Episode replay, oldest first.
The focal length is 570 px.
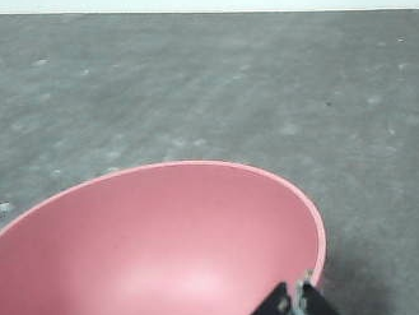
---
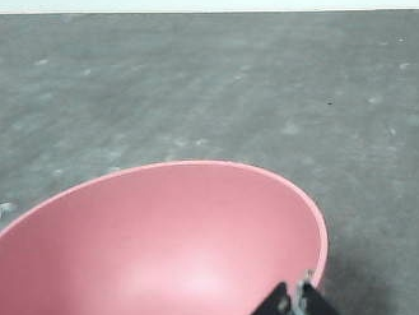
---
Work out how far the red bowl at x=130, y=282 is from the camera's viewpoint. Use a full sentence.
Looking through the camera, the red bowl at x=130, y=282 is about 291 mm away.
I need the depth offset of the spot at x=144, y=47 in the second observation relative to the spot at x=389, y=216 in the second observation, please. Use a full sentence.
The range offset of the spot at x=144, y=47 in the second observation beyond the spot at x=389, y=216 in the second observation is 366 mm.
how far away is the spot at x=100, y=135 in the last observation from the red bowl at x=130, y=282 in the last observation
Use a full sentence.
The real-world distance between the red bowl at x=130, y=282 in the last observation and the spot at x=100, y=135 in the last observation is approximately 249 mm.
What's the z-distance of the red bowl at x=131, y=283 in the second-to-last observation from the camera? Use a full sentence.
The range from the camera to the red bowl at x=131, y=283 in the second-to-last observation is 291 mm.
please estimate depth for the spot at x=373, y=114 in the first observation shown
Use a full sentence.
The depth of the spot at x=373, y=114 in the first observation shown is 478 mm.
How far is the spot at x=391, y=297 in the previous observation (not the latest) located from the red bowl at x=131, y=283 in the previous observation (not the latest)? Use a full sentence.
The vector from the spot at x=391, y=297 in the previous observation (not the latest) to the red bowl at x=131, y=283 in the previous observation (not the latest) has a length of 134 mm.
